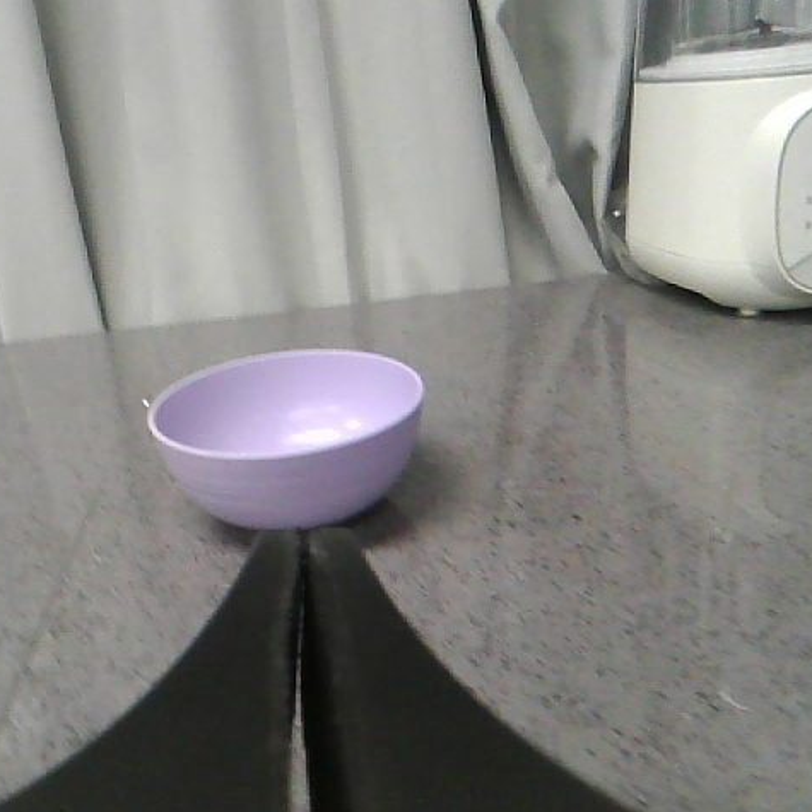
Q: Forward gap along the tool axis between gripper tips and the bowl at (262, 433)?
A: About 318 mm.
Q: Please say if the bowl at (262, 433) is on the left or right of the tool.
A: Left.
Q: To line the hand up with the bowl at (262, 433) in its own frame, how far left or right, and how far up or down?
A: 20 mm to the left, 122 mm down.
